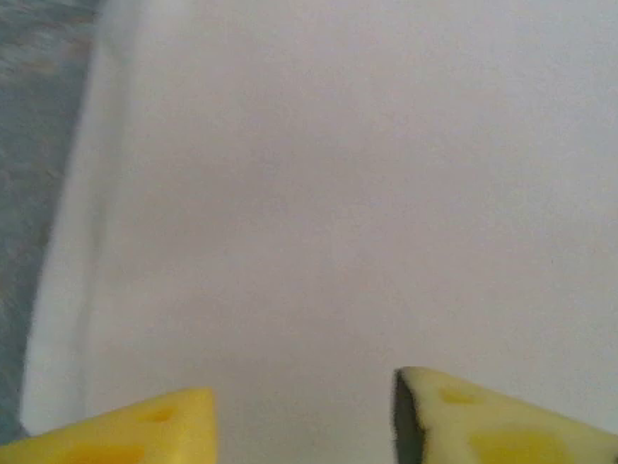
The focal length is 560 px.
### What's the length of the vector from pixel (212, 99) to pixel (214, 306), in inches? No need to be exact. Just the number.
2

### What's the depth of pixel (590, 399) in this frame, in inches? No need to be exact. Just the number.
7

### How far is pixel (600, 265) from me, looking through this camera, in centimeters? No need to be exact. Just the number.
17

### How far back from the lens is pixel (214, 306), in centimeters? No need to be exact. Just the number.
15

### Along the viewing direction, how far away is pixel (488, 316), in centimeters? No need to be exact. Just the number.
17

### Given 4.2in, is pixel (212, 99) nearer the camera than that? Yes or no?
no

